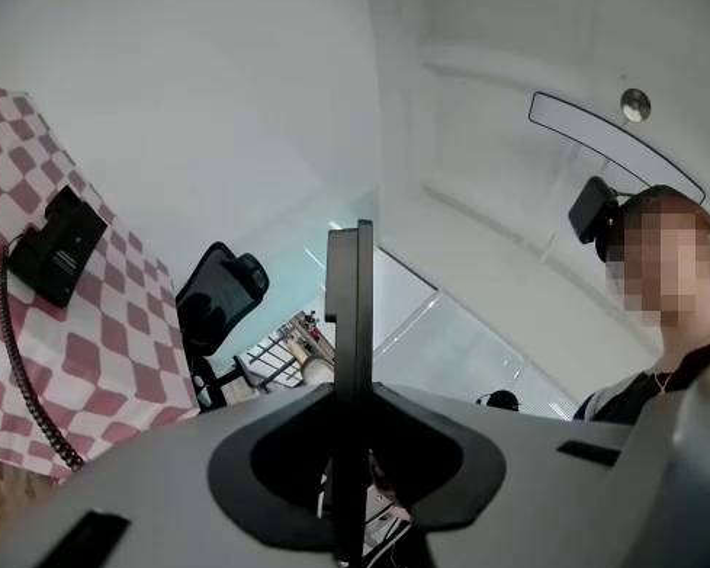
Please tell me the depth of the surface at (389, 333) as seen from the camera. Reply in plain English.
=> The scene depth at the surface at (389, 333) is 6.8 ft.
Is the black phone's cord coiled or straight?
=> Coiled
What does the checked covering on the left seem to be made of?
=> It seems to be made of fabric or a cloth-like plastic.
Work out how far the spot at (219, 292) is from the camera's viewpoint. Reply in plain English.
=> The scene depth at the spot at (219, 292) is 3.8 ft.
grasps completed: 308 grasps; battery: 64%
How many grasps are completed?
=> 308 grasps have been completed.
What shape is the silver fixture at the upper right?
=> Round
